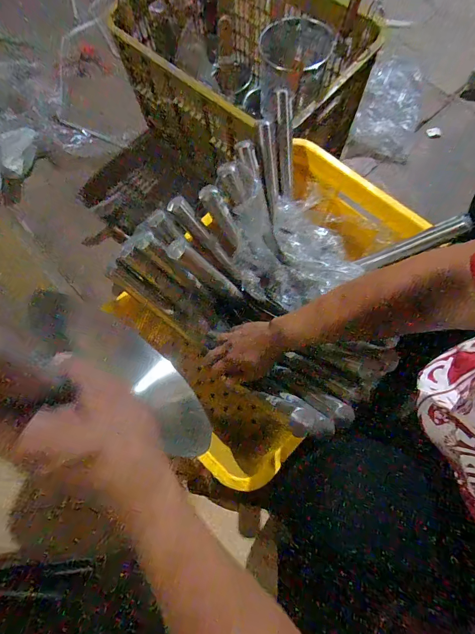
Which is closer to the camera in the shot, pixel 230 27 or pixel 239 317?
pixel 239 317

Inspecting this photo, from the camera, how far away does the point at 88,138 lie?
103.6 centimetres

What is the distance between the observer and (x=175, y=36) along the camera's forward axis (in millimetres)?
784

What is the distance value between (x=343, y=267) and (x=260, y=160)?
0.24 m

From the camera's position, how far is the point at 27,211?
1.01 metres

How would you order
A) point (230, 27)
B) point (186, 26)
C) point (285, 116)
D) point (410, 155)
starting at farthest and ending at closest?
point (410, 155) > point (230, 27) > point (186, 26) > point (285, 116)

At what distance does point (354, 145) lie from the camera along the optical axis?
3.160 ft

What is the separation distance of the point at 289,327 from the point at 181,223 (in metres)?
0.24

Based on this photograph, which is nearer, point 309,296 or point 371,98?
point 309,296

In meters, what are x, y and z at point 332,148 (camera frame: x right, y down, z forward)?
(0.280, -0.495, 0.961)

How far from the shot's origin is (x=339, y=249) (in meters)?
0.61

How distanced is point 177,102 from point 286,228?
0.43m

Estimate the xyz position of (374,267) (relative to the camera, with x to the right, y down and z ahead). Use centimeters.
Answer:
(24.3, -8.8, 57.8)

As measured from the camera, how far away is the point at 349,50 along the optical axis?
0.72m

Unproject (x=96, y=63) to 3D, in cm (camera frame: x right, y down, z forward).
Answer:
(-44.1, -79.5, 102.5)

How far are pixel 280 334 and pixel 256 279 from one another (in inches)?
5.91

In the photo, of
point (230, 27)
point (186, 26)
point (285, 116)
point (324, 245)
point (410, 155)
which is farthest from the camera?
point (410, 155)

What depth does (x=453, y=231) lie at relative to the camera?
0.48 meters

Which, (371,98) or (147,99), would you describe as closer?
(147,99)

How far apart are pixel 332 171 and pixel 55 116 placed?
3.197 ft

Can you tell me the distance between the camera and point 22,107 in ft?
3.42

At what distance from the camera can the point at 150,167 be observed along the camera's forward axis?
908 mm

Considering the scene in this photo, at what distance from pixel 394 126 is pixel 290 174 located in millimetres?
661
